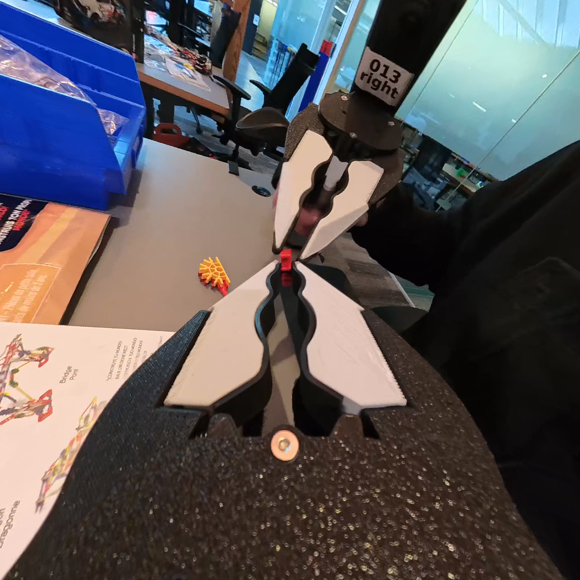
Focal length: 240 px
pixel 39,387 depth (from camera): 12.6 cm
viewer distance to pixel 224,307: 9.7 cm
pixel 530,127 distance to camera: 192.2 cm
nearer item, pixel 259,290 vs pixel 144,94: pixel 259,290
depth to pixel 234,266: 27.7 cm
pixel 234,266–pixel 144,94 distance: 140.1 cm
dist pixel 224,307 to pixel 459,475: 8.3 cm
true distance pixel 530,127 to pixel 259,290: 293.0 cm
